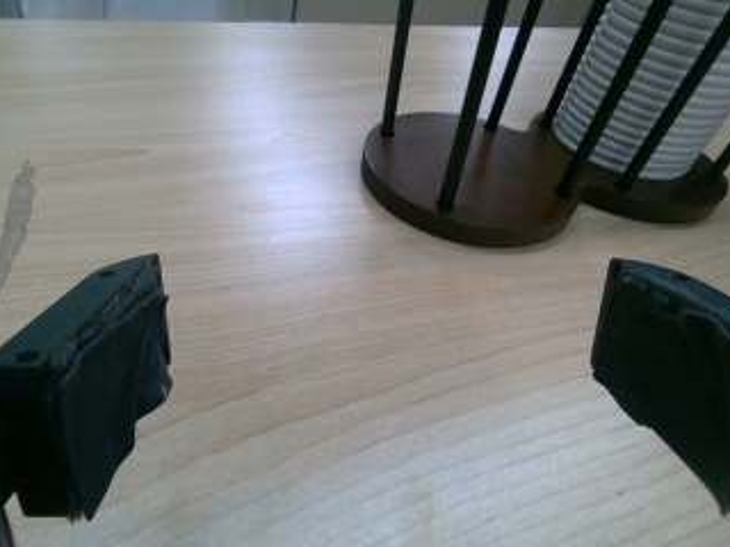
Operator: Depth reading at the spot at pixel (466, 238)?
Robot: Looks like 216mm.
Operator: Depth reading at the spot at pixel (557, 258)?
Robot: Looks like 222mm.
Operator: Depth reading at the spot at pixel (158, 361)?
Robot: Looks like 89mm.
